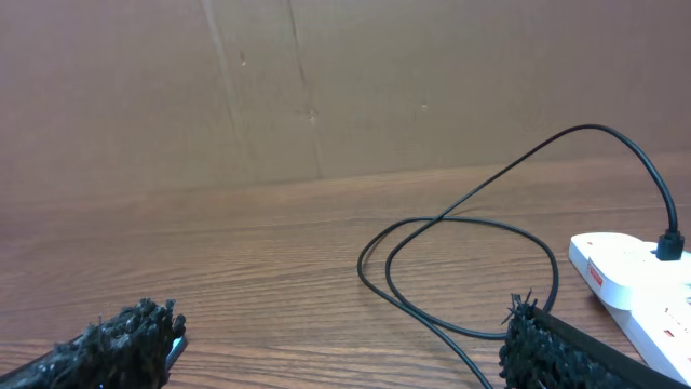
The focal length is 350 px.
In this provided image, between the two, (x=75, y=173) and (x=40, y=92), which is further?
(x=75, y=173)

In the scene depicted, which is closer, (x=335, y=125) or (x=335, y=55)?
(x=335, y=55)

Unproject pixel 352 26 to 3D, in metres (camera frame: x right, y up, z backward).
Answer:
(0.015, 0.258, -0.542)

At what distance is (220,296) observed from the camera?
398mm

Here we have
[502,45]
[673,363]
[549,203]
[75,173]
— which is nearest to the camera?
[673,363]

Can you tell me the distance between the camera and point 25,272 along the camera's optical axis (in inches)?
20.37

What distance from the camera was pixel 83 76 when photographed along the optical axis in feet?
2.13

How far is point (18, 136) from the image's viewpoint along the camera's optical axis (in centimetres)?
73.1

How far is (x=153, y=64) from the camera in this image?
0.62 m

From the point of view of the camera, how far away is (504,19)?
505 millimetres

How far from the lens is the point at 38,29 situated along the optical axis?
2.053 feet

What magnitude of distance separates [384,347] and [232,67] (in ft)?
1.68

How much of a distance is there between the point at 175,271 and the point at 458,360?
1.183ft

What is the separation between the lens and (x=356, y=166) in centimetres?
63.8

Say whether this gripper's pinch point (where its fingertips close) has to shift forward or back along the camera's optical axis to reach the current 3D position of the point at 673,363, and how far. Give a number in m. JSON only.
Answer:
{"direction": "forward", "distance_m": 0.133}

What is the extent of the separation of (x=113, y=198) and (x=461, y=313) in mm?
743

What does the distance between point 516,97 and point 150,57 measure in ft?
2.04

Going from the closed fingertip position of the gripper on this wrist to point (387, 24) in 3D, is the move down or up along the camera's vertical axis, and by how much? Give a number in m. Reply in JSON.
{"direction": "up", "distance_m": 0.292}

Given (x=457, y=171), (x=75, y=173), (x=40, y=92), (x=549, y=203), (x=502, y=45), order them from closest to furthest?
(x=549, y=203)
(x=502, y=45)
(x=457, y=171)
(x=40, y=92)
(x=75, y=173)

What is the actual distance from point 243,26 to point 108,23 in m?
0.25

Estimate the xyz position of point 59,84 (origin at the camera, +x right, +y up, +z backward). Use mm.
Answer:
(-544, 207, -666)

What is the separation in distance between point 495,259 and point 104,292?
47.6cm

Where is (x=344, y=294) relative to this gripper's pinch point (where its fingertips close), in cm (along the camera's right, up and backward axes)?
(0.3, -7.3, -27.5)

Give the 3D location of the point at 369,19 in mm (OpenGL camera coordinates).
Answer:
(42, 265, -535)

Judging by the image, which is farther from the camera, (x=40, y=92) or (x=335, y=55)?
(x=40, y=92)

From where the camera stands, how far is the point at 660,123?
1.727ft

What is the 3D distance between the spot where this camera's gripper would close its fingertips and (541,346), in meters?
0.05
